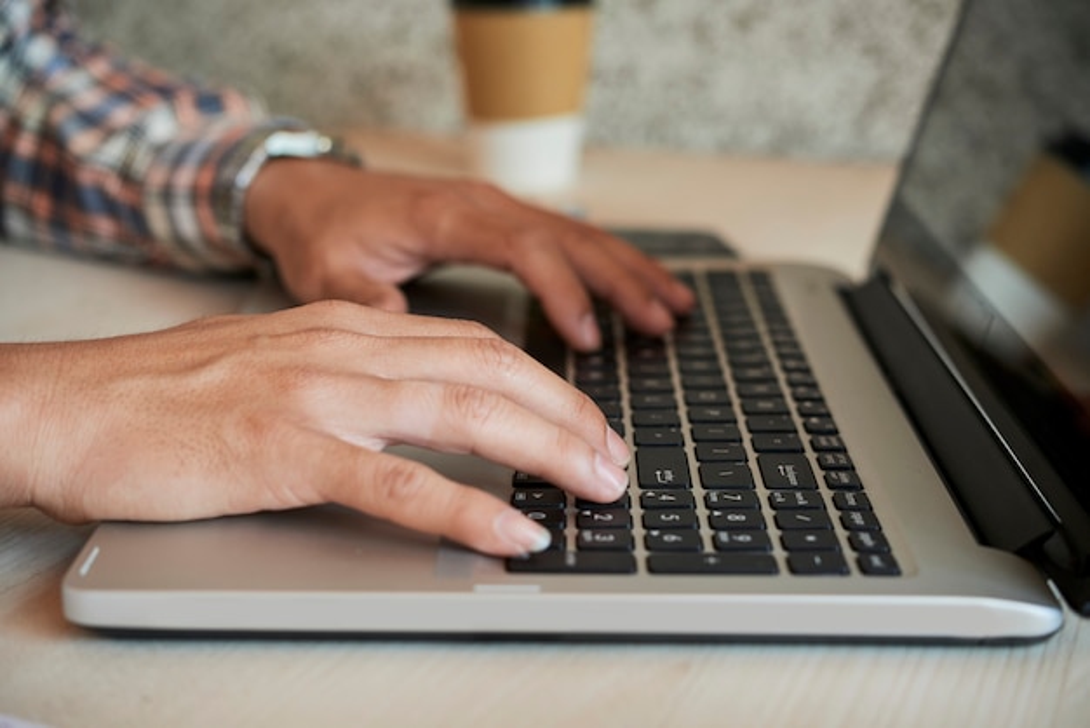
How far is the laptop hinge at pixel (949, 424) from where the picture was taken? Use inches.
18.5 in
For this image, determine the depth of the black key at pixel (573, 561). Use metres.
0.395 m
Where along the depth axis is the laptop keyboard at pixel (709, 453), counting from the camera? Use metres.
0.448 m
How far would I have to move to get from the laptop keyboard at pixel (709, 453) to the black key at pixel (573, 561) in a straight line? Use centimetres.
7.2 cm
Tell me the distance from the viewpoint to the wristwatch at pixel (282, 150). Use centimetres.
64.0 cm
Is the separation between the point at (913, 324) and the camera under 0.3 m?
No
